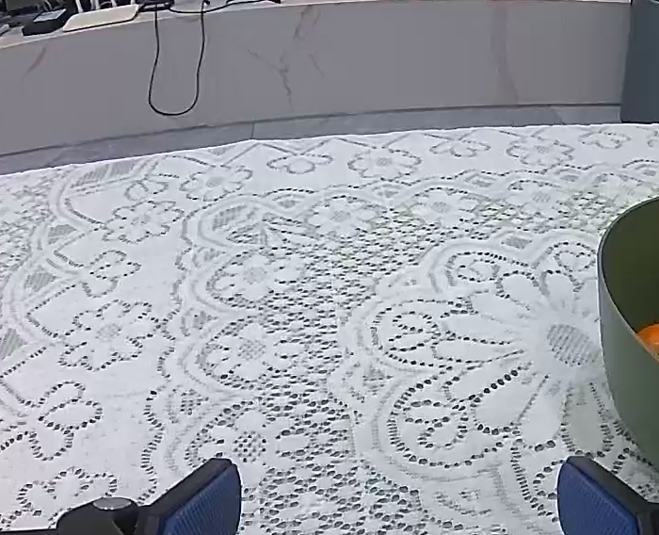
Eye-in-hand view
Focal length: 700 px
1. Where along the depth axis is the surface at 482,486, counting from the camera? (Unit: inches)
11.9 inches
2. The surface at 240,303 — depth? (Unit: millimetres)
432 millimetres
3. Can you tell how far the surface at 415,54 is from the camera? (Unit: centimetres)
175.7 centimetres
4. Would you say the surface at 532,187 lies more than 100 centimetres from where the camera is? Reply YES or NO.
NO
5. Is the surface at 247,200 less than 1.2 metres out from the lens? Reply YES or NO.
YES
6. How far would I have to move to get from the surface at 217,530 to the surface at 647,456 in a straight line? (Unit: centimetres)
22.1 centimetres
